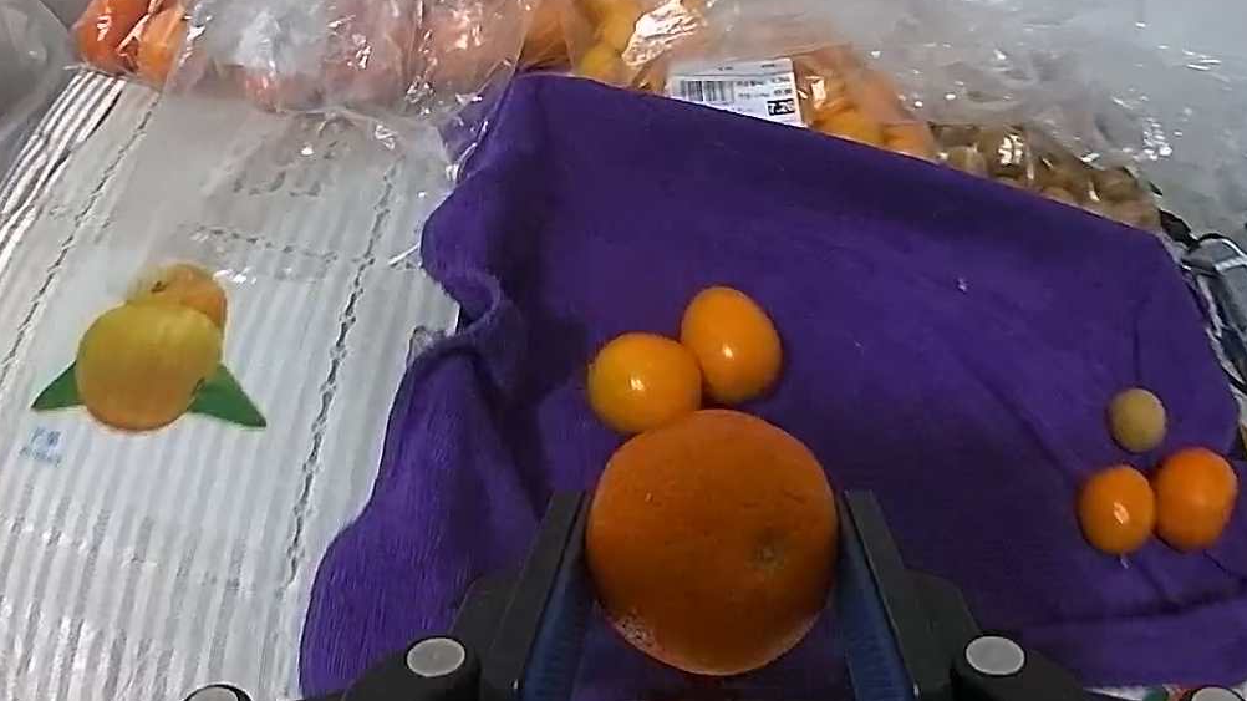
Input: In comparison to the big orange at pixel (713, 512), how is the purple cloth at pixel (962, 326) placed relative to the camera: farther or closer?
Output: farther
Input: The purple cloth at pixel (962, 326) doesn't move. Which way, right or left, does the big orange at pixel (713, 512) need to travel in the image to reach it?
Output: right
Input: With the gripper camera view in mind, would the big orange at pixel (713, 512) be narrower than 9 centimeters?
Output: Yes.
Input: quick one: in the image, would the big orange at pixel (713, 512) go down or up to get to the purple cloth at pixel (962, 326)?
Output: up
